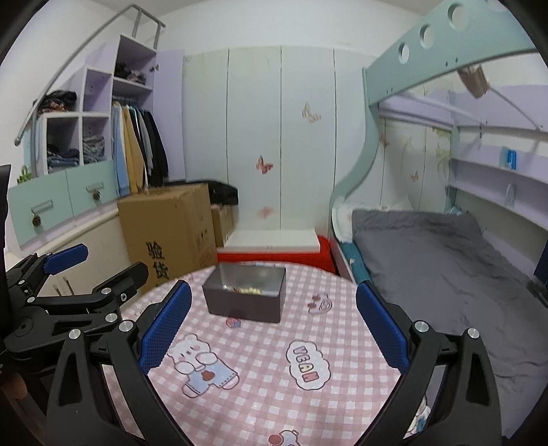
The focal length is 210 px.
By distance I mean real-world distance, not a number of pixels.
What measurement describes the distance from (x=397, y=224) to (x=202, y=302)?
48.05 inches

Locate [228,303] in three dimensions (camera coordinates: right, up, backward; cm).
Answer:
(-8.0, -14.3, -35.2)

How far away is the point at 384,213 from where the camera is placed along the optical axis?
4.093 ft

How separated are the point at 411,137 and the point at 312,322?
1616 mm

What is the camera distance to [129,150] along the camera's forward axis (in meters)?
0.997

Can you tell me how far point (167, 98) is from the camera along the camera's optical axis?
1.253m

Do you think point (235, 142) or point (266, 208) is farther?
point (266, 208)

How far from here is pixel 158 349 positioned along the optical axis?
0.069 m

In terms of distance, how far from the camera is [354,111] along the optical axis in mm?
1293

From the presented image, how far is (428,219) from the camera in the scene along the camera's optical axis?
45.11 inches

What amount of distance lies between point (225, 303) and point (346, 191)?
1.333 metres

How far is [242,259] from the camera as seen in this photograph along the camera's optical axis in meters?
1.338

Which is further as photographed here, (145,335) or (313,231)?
(313,231)

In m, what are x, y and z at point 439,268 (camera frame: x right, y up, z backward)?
(0.770, -0.211, -0.747)

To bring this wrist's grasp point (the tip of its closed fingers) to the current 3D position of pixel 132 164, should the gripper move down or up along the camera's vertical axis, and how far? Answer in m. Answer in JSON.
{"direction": "up", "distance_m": 0.381}

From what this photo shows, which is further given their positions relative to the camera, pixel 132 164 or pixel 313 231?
pixel 313 231

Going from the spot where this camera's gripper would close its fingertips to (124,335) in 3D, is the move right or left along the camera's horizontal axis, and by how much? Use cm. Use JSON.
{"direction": "left", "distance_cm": 6.0}

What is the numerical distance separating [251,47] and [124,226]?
1494 millimetres

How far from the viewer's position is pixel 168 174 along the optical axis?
1.432 m

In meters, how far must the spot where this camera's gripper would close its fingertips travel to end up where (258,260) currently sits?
1.226

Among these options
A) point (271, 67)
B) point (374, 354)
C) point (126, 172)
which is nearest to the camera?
point (374, 354)

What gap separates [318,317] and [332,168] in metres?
1.278

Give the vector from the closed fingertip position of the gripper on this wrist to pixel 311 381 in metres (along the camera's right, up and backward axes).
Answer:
(0.052, -0.184, -0.103)

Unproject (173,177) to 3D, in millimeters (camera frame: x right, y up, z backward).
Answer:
(-756, 343, -1452)

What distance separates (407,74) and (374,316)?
1.094m

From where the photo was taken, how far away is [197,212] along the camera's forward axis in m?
1.015

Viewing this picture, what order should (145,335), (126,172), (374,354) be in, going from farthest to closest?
(126,172) > (374,354) > (145,335)
